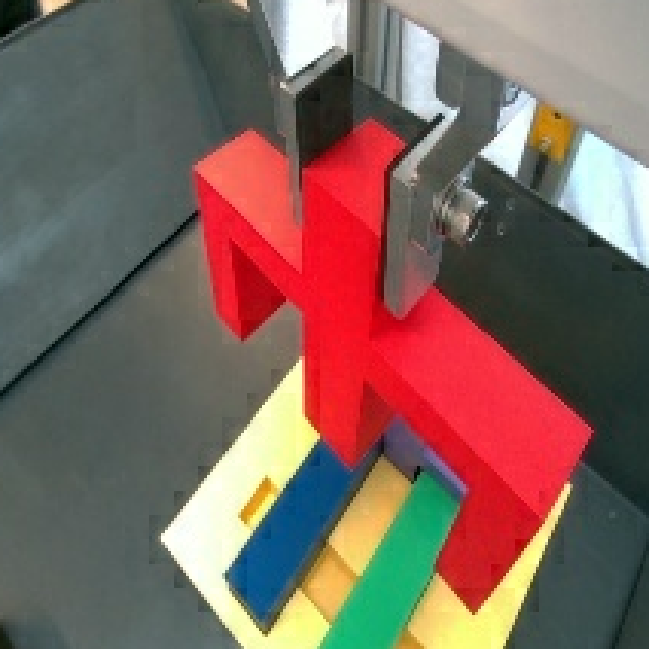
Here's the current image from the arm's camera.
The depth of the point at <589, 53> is 6.4 cm.
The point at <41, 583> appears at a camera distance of 39.2 cm.
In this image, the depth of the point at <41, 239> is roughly 49.1 cm.
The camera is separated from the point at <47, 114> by 50.1 cm.
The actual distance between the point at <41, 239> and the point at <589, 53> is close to 53.9 cm.
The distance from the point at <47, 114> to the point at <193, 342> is 23.3 cm.
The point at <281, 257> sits 17.0 cm from the camera.
